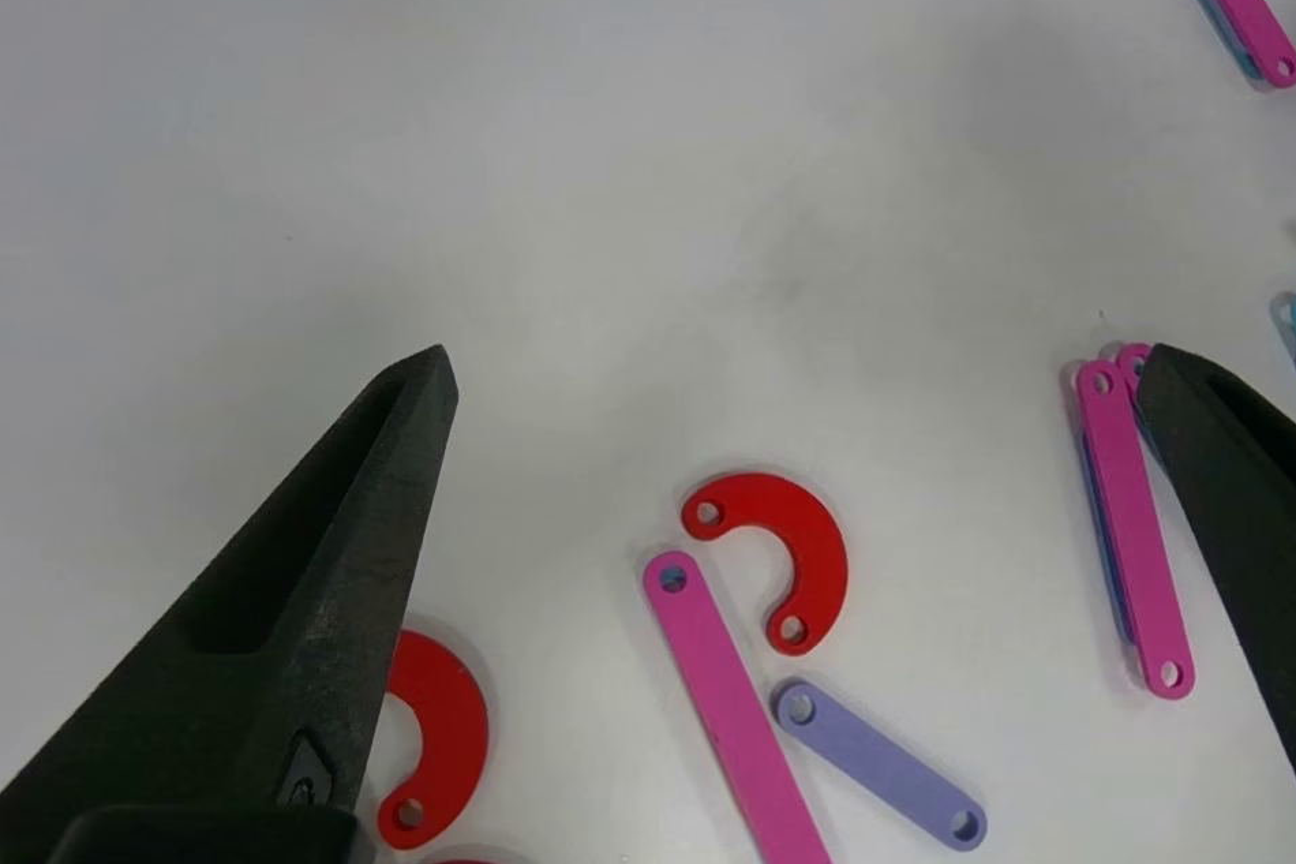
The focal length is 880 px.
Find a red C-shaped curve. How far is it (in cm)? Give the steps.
Location: (434, 684)
Endpoints: (427, 841), (443, 648)
Apparent size = √((443 − 427)² + (841 − 648)²) = 194 px
Physical size ≈ 5.9 cm
Distance from the camera = focal length × physical size / apparent size = 880 × 5.9 / 194 = 26.8 cm
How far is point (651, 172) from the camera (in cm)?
34.3
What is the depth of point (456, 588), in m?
0.297
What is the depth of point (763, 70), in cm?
36.2
